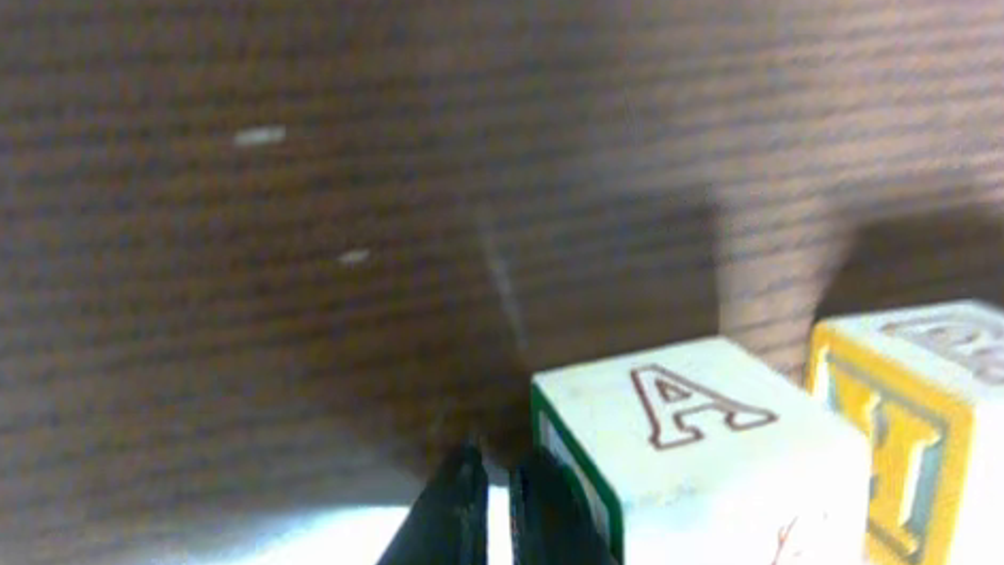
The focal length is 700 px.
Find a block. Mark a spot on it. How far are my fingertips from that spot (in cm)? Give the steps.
Where the fingertips would meet: at (492, 480), depth ≈ 9.5 cm
Block: at (715, 461), depth ≈ 7.8 cm
Ahead = object depth − fingertip depth = 7.8 − 9.5 = -1.7 cm
Right of the fingertips ≈ 2.5 cm
Down from the fingertips ≈ -0.8 cm
Total distance = √(ahead² + right² + down²) = √((-1.7)² + 2.5² + (-0.8)²) = 3.1 cm
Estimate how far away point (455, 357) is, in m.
0.093
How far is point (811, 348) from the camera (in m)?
0.109
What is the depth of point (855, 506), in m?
0.082
